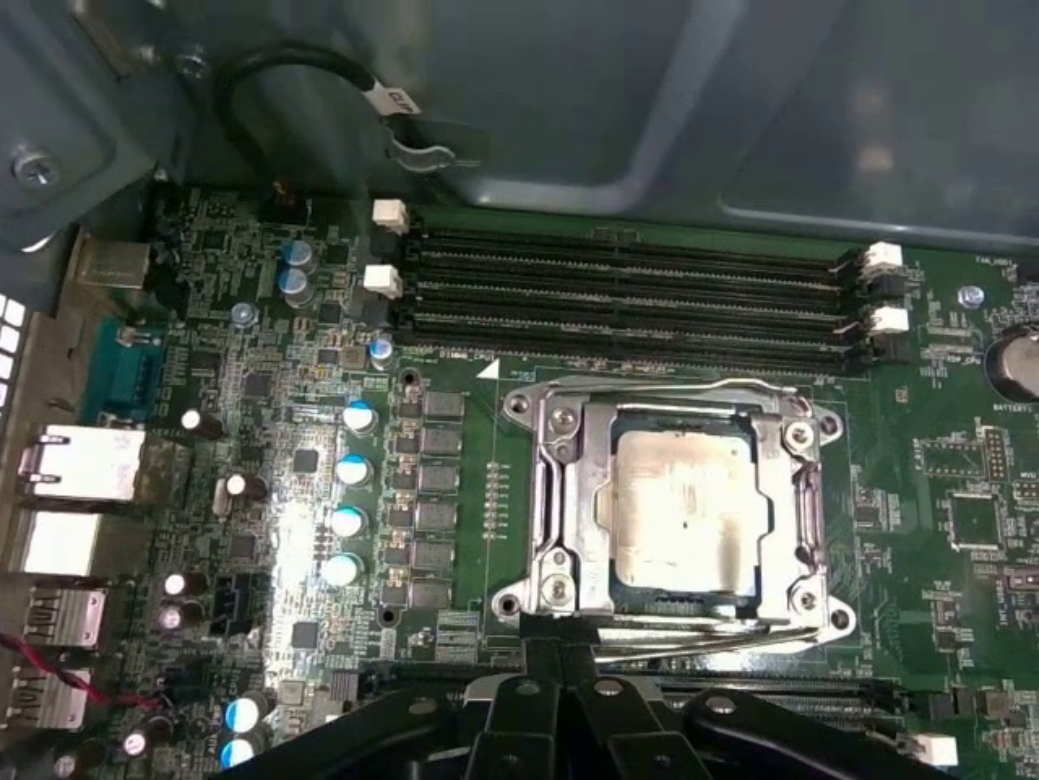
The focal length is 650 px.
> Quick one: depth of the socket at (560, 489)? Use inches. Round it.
The camera is 7 inches from the socket at (560, 489).
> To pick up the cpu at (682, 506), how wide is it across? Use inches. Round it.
Looks like 2 inches.
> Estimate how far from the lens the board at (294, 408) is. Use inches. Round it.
The camera is 7 inches from the board at (294, 408).
